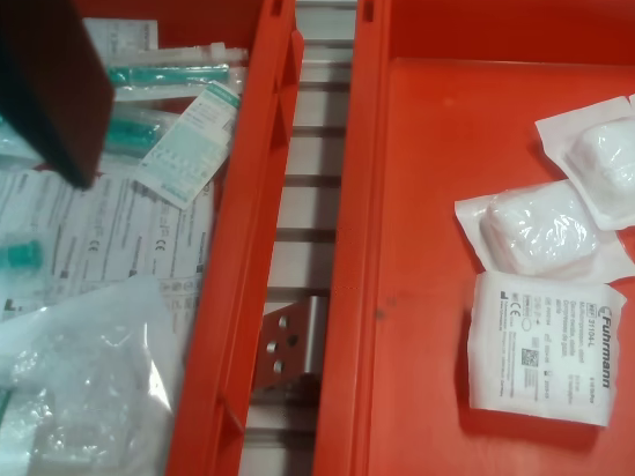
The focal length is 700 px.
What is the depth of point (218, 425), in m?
0.30
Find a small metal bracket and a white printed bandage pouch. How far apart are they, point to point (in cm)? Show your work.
Small metal bracket: pixel (294, 331), depth: about 36.1 cm
White printed bandage pouch: pixel (543, 346), depth: about 35.4 cm
Offset in the image plane: about 12.5 cm
Depth offset = 36.1 - 35.4 = 0.7 cm
Straight-line distance = sqrt(offset in the image plane^2 + depth offset^2) = sqrt(12.5^2 + 0.7^2) = 12.5 cm
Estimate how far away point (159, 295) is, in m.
0.39
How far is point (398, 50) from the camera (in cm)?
49.0
